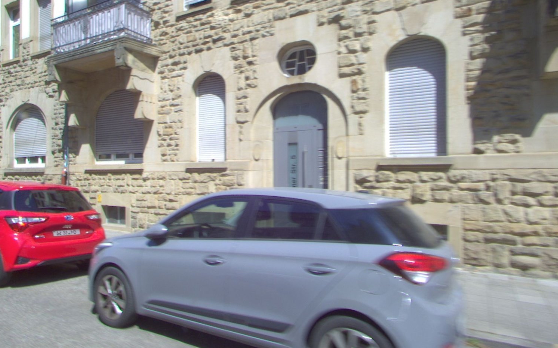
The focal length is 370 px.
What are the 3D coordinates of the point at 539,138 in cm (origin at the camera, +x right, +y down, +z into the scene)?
(386, -51, 580)

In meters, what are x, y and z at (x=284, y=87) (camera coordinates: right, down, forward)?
(0.10, -1.72, 7.60)

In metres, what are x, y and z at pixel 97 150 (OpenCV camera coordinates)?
(-5.38, -0.66, 10.43)

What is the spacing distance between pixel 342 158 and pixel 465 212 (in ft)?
7.22

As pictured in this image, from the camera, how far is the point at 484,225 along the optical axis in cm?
604

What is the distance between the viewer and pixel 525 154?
5829 millimetres

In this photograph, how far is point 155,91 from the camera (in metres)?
9.13

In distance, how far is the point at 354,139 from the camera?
6.98m

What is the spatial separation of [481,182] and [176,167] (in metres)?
6.29

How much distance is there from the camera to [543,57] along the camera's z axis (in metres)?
5.66

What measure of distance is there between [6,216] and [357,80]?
610 centimetres

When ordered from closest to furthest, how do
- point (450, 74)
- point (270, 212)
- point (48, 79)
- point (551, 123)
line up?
point (270, 212) → point (551, 123) → point (450, 74) → point (48, 79)

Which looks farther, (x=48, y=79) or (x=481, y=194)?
(x=48, y=79)

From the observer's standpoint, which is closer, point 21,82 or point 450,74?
point 450,74

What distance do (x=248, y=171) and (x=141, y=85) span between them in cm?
348

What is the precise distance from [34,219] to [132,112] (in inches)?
206

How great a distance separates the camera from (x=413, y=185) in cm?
647

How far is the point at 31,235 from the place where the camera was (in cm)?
499

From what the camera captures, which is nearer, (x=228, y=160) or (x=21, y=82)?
(x=228, y=160)

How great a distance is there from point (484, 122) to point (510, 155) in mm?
618

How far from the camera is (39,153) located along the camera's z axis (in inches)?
461

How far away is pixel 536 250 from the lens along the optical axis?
5.74 m

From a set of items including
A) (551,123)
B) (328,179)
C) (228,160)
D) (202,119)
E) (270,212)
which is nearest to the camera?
(270,212)
